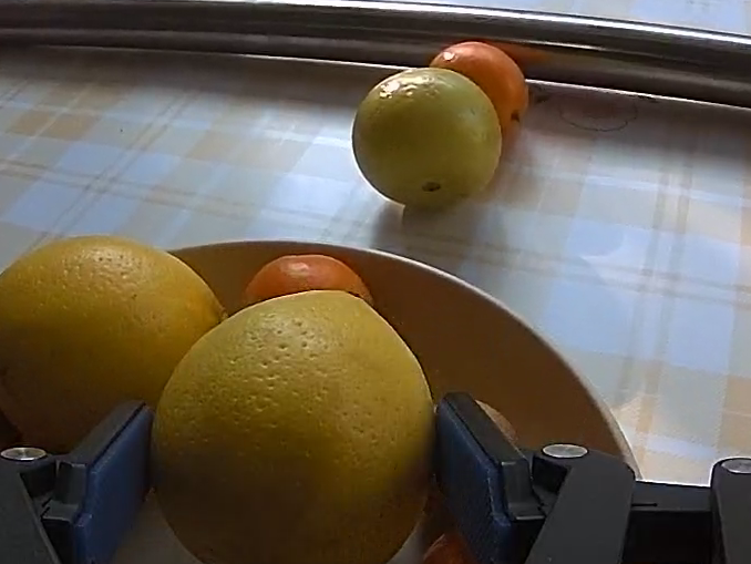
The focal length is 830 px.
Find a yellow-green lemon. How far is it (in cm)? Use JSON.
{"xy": [428, 136], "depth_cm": 25.5}
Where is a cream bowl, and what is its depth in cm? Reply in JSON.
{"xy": [537, 352], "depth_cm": 18.9}
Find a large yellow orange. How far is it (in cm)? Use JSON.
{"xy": [295, 438], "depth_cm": 11.8}
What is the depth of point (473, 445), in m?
0.11
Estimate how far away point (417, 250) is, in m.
0.27
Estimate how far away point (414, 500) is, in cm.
12.5
